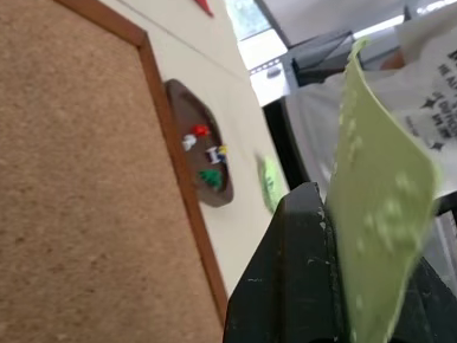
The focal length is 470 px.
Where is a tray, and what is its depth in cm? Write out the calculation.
Position in the image: (188, 103)
Endpoints: (182, 83), (223, 205)
Size in the image = sqrt((223 - 182)^2 + (205 - 83)^2) = 129 px
Actual size: about 9.9 cm
Distance = focal length * actual size / size in the image = 470 * 9.9 / 129 = 36.1 cm
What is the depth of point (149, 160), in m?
0.27
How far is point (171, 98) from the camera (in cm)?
33.1
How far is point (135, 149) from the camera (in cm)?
25.5
